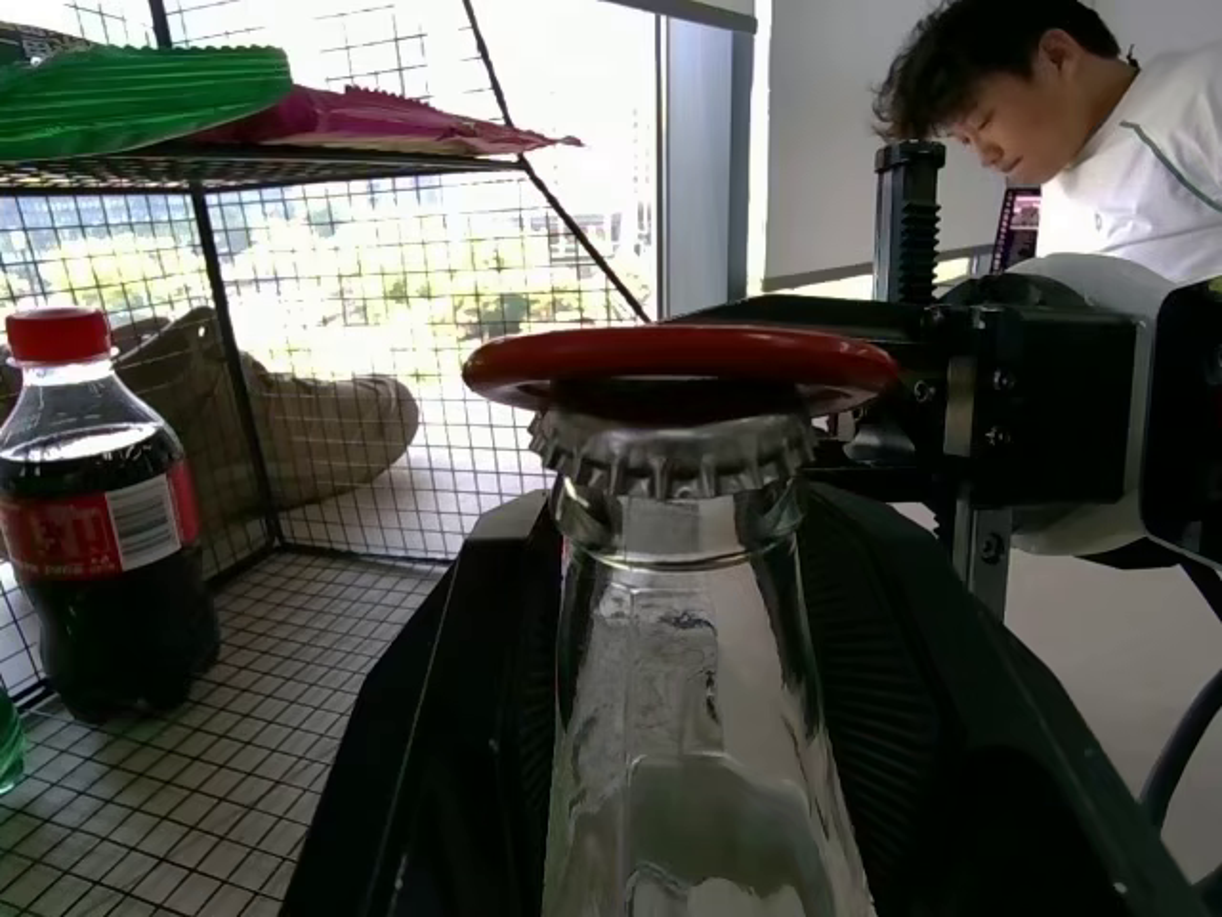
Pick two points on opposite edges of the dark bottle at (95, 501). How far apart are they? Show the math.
True size ≈ 15.1 cm
Edges: (59, 311), (134, 707)
Size in pixels = √((134 - 59)² + (707 - 311)²) = 403 px
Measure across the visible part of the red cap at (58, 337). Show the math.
True size ≈ 1.8 cm
Edges: (58, 308), (58, 362)
Size in pixels = 362 - 308 = 54 px
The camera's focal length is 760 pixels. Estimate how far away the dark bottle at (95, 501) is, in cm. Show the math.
Depth = focal length × true size / size in pixels = 760 × 15.1 / 403 = 28.5 cm
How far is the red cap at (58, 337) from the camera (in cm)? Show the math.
Depth = focal length × true size / size in pixels = 760 × 1.8 / 54 = 25.3 cm
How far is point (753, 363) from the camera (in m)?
0.067
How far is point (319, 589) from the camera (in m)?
0.389
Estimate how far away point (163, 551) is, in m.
0.281
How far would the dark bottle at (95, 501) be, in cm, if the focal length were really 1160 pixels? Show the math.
Depth = focal length × true size / size in pixels = 1160 × 15.1 / 403 = 43.5 cm
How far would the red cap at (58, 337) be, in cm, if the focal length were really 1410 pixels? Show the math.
Depth = focal length × true size / size in pixels = 1410 × 1.8 / 54 = 47.0 cm
